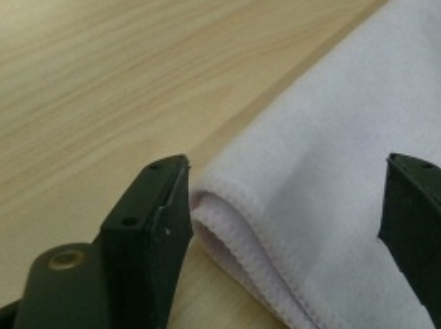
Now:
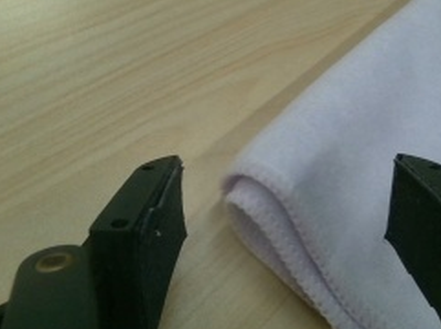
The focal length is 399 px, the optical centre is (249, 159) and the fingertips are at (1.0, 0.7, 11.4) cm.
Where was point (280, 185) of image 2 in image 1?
[243, 201]
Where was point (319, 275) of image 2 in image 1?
[288, 291]
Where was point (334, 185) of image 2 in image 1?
[303, 197]
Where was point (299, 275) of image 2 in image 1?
[267, 291]
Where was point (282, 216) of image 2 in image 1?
[248, 232]
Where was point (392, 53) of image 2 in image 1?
[367, 57]
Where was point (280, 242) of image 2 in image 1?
[247, 258]
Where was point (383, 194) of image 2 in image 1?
[357, 203]
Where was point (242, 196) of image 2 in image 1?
[206, 212]
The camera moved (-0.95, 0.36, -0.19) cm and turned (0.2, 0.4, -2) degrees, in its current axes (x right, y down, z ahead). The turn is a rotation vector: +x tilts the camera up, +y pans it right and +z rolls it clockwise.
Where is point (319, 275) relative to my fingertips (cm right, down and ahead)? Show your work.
Match in image 1: (288, 291)
Lens distortion: small
Corrected for the turn = (288, 291) rotated by (-0.2, -0.4, 2) degrees = (281, 294)
Parallax in x = 281 − 319 = -38 px
Pixels from centre = 281 − 249 = 32 px
Depth = (focal length × move right − pixels from centre × move ahead) ÷ parallax = (399 × (-0.95) − 32 × (-0.19)) ÷ (-38) = (-379.05 − (-6.08)) ÷ (-38) = -372.97 ÷ (-38) = 9.8 cm
Right of the camera = (x − centre x) × depth ÷ focal length = (319 − 249) × 9.8 ÷ 399 = 1.7 cm
Down from the camera = (y − centre y) × depth ÷ focal length = (275 − 159) × 9.8 ÷ 399 = 2.8 cm
From the fingertips = (right, down, depth) − fingertips = (1.7, 2.8, 9.8) − (1.0, 0.7, 11.4) = (0.7, 2.1, -1.6) cm
Between the fingers? maybe
